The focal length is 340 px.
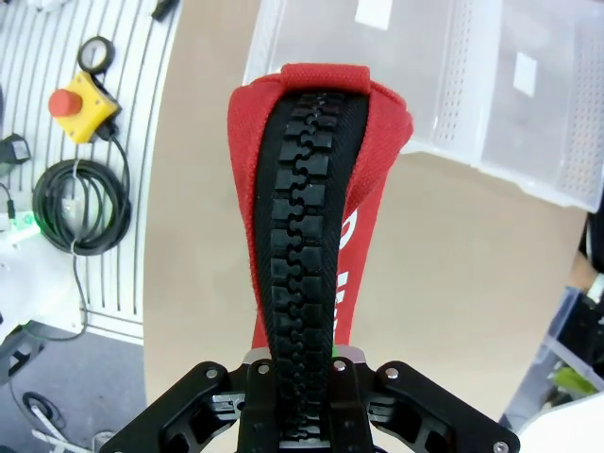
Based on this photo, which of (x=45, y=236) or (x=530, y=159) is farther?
(x=45, y=236)

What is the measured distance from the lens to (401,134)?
10.5cm

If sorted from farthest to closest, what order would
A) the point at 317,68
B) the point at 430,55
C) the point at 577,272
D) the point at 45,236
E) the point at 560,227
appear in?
the point at 577,272 > the point at 45,236 > the point at 560,227 > the point at 430,55 > the point at 317,68

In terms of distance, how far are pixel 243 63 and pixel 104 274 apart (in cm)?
39.3

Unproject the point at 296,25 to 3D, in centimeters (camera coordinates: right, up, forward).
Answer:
(-0.5, 20.9, 30.2)

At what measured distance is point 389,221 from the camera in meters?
0.37

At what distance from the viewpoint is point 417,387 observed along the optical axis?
0.308ft

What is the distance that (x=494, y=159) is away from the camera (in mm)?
355

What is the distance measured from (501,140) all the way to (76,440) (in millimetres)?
2387

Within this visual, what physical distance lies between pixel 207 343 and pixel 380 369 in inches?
13.01

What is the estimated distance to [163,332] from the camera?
380 millimetres

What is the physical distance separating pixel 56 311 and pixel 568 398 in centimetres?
276.1

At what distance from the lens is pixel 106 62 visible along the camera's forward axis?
0.39 metres

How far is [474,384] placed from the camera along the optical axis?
1.480 ft

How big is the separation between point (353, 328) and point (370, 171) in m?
0.34

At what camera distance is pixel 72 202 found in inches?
17.34

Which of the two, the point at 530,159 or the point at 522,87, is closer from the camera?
the point at 522,87

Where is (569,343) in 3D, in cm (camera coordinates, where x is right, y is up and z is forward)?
(142.0, -58.9, 135.4)

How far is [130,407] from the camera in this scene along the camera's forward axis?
4.613ft

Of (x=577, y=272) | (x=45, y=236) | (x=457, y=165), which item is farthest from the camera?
(x=577, y=272)

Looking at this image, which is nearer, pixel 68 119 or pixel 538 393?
pixel 68 119

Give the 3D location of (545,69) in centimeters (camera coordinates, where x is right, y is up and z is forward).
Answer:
(31.8, 21.4, 33.0)

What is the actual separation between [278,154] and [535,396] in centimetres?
259.3
